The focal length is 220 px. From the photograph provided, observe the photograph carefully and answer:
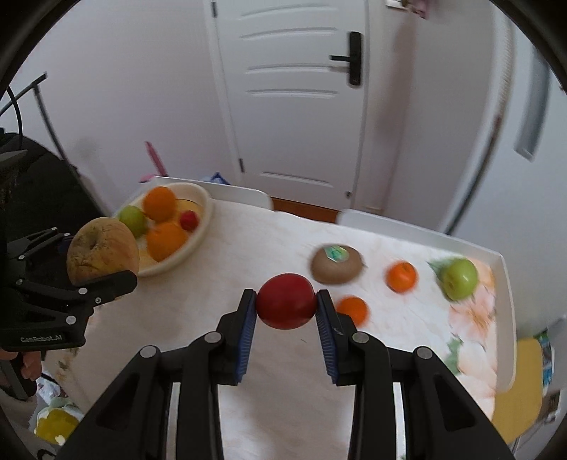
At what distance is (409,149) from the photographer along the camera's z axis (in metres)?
0.644

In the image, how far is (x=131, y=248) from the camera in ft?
0.460

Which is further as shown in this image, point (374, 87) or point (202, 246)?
point (374, 87)

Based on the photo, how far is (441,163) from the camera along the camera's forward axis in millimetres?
329

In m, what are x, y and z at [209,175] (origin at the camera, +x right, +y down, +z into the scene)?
(-0.447, -0.398, 1.201)

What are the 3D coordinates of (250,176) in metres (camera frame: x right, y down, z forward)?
(-0.236, -0.456, 1.442)

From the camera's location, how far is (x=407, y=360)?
63mm

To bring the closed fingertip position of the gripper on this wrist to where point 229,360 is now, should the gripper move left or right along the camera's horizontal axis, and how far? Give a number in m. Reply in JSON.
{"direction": "left", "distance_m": 0.021}

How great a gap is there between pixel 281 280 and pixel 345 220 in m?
0.199

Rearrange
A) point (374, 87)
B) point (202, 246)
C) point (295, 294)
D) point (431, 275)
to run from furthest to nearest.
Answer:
point (374, 87) → point (202, 246) → point (431, 275) → point (295, 294)

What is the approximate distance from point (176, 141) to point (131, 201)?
28.23 inches

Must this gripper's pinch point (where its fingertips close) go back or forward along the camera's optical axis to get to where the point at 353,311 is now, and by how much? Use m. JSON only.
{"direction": "forward", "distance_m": 0.068}

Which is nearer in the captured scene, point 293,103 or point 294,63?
point 294,63

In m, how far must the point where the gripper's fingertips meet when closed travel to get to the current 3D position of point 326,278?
0.112

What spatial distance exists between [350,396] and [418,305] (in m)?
0.134

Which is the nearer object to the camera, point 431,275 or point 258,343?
point 258,343

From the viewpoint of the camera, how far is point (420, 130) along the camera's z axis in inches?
19.64

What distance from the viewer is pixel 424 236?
9.89 inches

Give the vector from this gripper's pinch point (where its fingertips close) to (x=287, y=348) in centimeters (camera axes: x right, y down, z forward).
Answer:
(0.3, 7.2, 7.5)

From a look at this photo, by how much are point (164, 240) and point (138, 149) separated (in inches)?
29.19

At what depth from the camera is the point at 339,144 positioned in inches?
41.00

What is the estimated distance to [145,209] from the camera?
0.306 meters

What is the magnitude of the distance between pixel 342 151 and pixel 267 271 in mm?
1012

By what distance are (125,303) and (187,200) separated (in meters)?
0.209

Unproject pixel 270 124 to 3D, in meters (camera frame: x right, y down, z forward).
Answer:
(-0.075, -0.658, 1.092)

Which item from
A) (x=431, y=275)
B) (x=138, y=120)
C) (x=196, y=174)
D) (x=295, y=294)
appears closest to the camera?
(x=295, y=294)

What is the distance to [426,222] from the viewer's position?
38.9 centimetres
